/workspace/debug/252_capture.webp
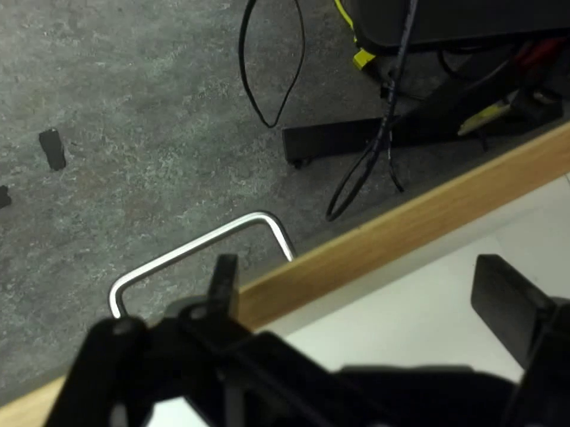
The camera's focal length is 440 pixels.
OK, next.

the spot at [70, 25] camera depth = 1038 mm
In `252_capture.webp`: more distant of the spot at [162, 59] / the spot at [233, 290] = The spot at [162, 59]
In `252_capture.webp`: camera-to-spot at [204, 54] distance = 1042 mm
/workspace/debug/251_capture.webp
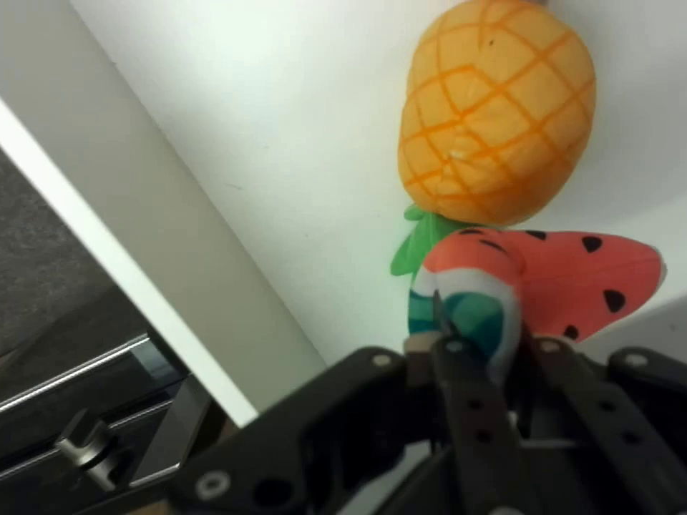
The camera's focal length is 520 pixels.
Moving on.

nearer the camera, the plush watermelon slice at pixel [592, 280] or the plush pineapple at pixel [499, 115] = The plush watermelon slice
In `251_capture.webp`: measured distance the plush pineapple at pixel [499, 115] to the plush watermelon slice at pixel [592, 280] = 77 mm
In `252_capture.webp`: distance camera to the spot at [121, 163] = 1018 mm
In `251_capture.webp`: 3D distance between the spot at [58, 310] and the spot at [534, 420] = 1347 mm
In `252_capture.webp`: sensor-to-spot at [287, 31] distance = 1063 mm
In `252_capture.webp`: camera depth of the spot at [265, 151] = 1032 mm
